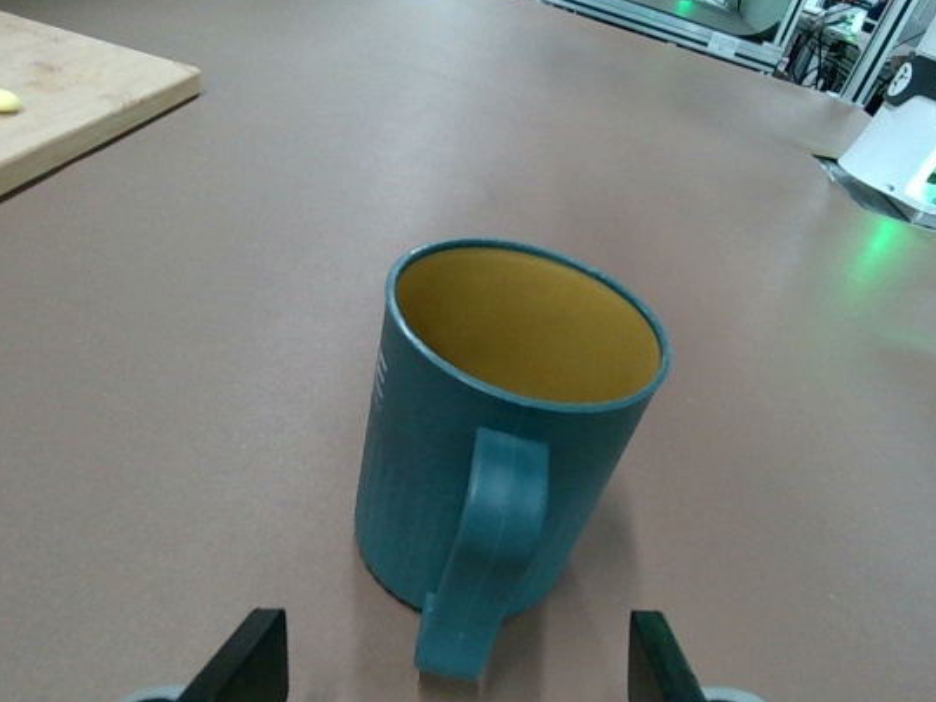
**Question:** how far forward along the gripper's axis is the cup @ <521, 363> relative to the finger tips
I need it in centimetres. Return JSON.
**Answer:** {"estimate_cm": 7.2}

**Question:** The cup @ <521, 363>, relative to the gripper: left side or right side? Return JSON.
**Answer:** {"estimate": "right"}

